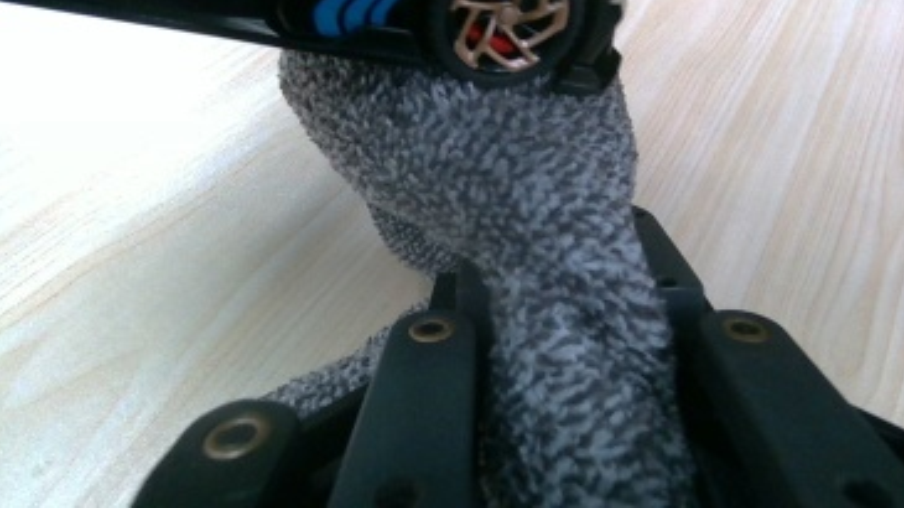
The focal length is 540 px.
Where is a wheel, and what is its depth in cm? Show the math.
Pixel: (506, 1)
Opposite edges: (429, 11), (583, 11)
Apparent size = 583 - 429 = 154 px
Real size ≈ 2.1 cm
Depth = focal length * real size / apparent size = 540 * 2.1 / 154 = 7.4 cm
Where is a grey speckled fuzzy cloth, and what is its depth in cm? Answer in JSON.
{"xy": [489, 172], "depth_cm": 7.9}
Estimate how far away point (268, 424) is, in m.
0.060
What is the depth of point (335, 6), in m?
0.067
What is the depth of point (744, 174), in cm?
19.8
